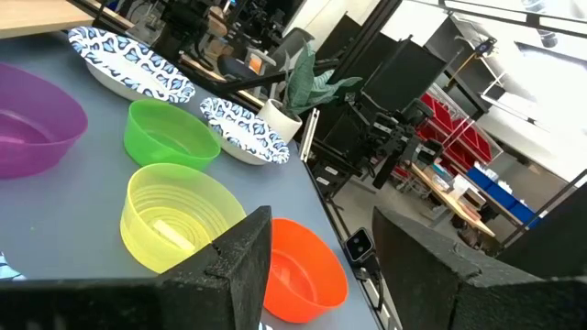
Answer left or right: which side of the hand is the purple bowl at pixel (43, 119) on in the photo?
left
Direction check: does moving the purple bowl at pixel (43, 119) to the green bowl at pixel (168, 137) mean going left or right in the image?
right
